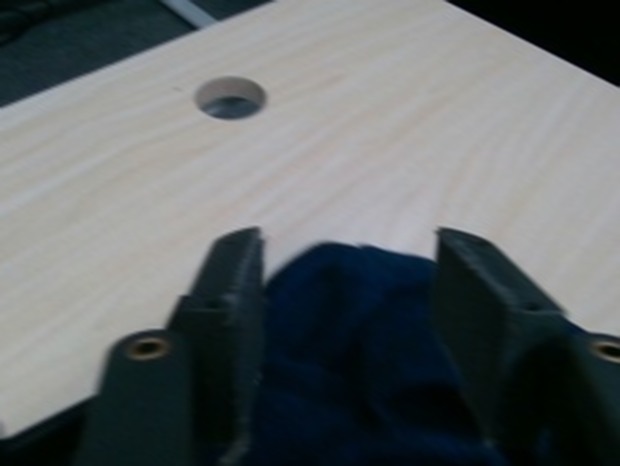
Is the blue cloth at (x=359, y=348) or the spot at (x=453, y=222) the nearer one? The blue cloth at (x=359, y=348)
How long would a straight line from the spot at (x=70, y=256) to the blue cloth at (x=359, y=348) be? Roughly 155 mm
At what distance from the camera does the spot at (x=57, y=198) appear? Roughly 273 mm
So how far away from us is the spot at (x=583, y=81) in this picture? Roughly 391 mm
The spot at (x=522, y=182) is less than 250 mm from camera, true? No
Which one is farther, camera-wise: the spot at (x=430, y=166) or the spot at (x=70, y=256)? The spot at (x=430, y=166)
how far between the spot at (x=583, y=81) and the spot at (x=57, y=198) Roughly 394 mm
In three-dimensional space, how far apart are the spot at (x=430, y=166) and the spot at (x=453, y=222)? Roughly 47 mm
